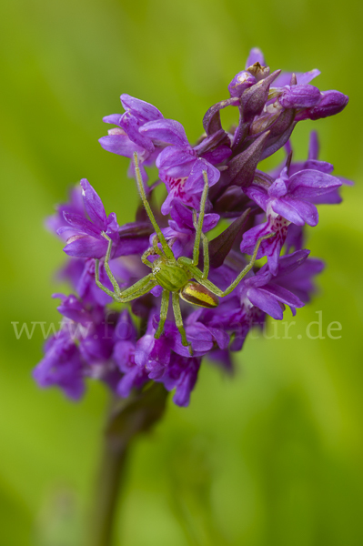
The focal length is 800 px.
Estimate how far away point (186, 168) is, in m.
0.10
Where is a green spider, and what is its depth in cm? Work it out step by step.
Position in the image: (173, 269)
Edges: (135, 153), (191, 355)
Span in the image = sqrt((191 - 135)**2 + (355 - 153)**2) = 210 px
Physical span ~ 2.8 cm
Depth = focal length * physical span / span in the image = 800 * 2.8 / 210 = 10.7 cm
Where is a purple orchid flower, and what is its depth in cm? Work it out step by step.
Position in the image: (286, 207)
Edges: (247, 252), (324, 164)
Span in the image = sqrt((324 - 247)**2 + (252 - 164)**2) = 117 px
Physical span ~ 1.4 cm
Depth = focal length * physical span / span in the image = 800 * 1.4 / 117 = 9.6 cm
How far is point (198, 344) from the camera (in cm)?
10.0
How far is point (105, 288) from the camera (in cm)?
10.7
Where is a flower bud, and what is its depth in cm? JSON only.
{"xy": [325, 106], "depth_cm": 10.2}
